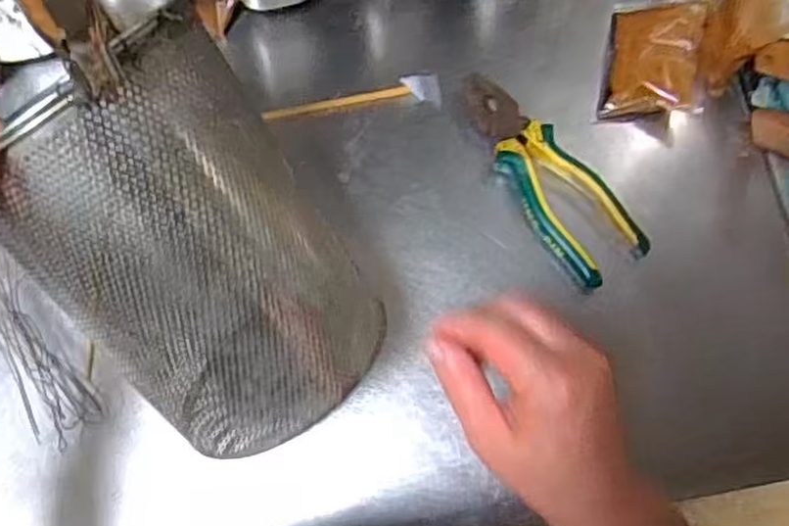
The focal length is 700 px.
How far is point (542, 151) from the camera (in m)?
0.556
